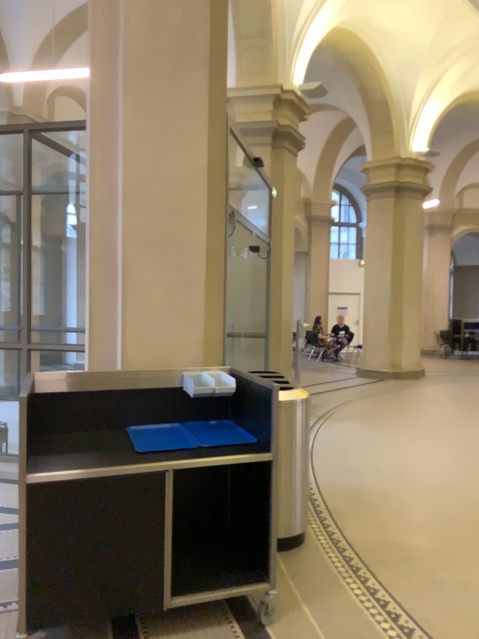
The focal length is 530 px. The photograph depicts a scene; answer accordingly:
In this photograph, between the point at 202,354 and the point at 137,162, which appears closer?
the point at 137,162

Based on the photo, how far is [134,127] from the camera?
3.19 m

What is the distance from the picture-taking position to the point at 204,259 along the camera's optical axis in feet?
11.4

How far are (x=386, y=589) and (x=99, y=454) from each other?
1.75 metres

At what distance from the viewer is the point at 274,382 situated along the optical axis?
3.62 meters

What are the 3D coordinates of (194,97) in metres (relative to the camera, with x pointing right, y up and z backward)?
(-0.30, 1.43, -3.41)

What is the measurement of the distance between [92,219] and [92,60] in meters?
0.99

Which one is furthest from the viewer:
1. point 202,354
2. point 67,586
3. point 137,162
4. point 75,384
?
point 202,354

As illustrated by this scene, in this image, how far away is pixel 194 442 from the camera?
2785 mm

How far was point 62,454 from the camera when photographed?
2.68 metres

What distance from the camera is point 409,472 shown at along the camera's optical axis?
4.84 metres

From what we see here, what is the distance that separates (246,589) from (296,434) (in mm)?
996

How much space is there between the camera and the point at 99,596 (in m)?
2.39

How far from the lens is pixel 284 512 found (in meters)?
3.38

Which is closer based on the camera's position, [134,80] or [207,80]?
[134,80]

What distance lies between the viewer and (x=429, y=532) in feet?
12.1

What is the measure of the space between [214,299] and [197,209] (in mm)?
615

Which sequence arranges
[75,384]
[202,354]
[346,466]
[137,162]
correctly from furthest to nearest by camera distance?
[346,466], [202,354], [137,162], [75,384]

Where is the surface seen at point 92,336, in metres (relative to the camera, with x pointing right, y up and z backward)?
(-0.95, -0.12, -3.39)

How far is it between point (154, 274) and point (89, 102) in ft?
3.89

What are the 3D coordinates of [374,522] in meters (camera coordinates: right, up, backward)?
(0.97, -1.48, -3.83)

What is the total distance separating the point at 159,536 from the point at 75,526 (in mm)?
392

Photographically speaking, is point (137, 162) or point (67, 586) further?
point (137, 162)
